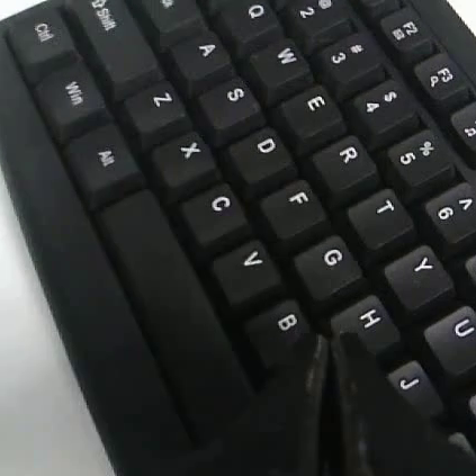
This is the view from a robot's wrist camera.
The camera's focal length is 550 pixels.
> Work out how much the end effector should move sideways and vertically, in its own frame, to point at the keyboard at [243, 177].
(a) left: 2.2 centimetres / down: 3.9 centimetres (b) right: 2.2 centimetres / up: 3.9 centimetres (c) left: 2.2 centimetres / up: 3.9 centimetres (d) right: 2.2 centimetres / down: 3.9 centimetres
(c)
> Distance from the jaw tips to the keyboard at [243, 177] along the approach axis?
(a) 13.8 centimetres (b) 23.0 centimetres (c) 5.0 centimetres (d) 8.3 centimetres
(c)
